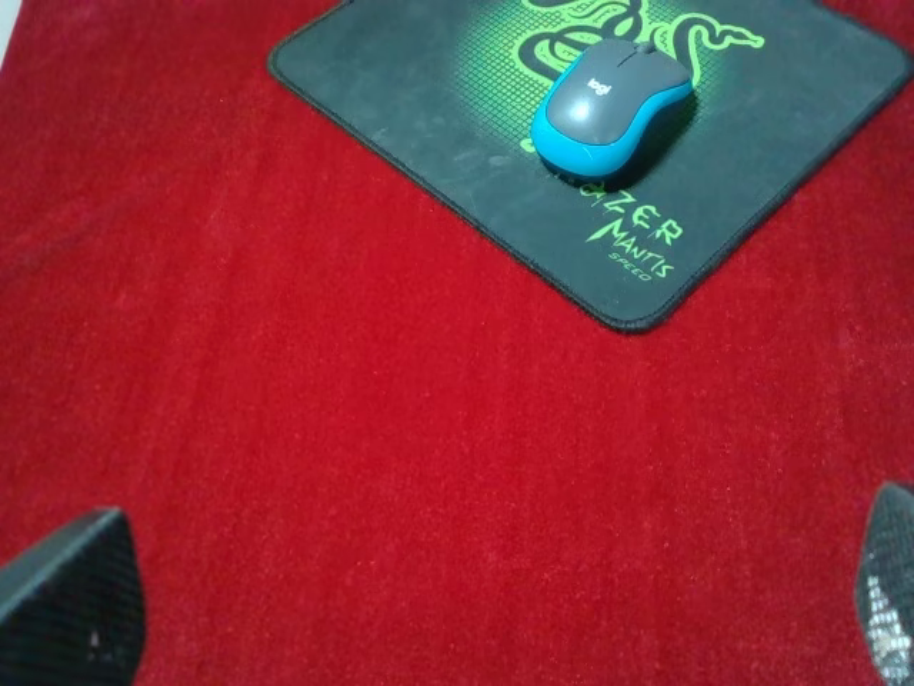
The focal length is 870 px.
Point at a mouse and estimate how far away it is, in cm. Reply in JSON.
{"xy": [594, 115], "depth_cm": 42.0}
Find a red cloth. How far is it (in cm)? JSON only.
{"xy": [389, 468], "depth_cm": 37.0}
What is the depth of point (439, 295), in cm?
41.4
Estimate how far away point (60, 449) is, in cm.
38.2
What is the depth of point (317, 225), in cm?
44.0
